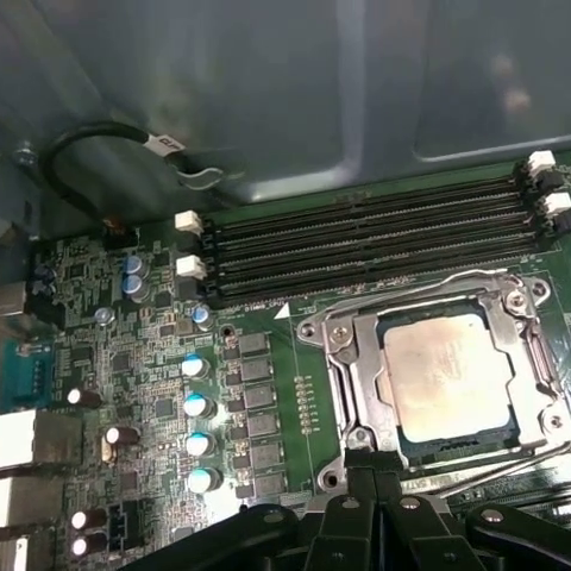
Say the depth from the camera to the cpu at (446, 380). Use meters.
0.173 meters.

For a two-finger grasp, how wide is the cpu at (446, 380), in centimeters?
4.5 centimeters.

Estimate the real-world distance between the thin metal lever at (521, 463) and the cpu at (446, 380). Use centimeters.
3.9 centimeters.

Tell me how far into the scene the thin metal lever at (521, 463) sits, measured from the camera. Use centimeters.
16.7 centimeters.

